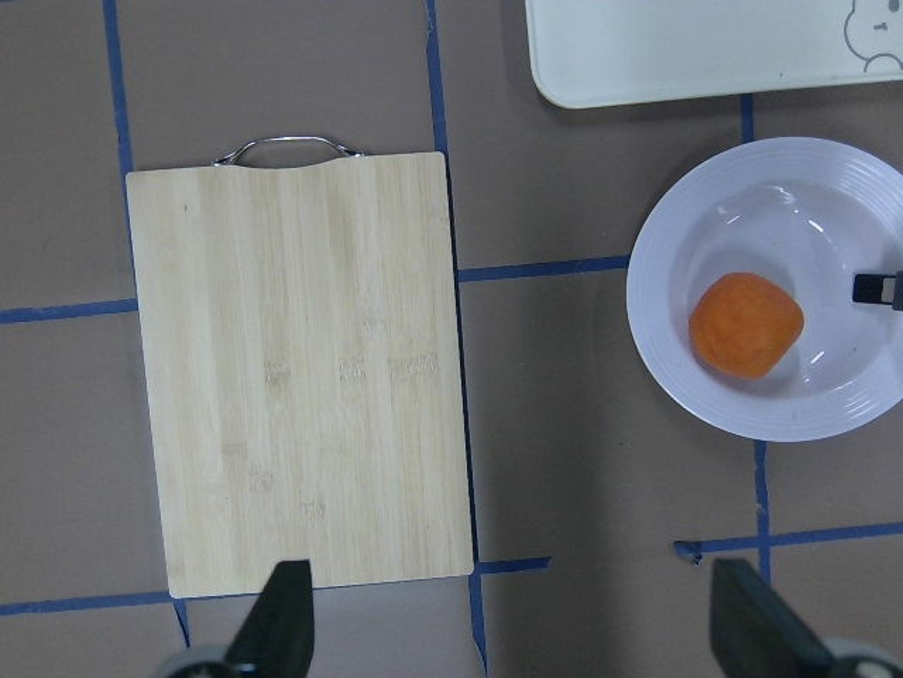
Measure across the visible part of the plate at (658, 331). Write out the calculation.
Real span ≈ 23.3 cm
Opposite edges: (764, 139), (764, 439)
Span in pixels = 439 − 139 = 300 px
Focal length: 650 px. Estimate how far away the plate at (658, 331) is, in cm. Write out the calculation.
Depth = focal length × real span / span in pixels = 650 × 23.3 / 300 = 50.5 cm
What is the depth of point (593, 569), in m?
0.54
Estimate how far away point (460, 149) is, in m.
0.51
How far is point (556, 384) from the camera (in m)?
0.52
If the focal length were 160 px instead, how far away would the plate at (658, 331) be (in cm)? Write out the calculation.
Depth = focal length × real span / span in pixels = 160 × 23.3 / 300 = 12.4 cm
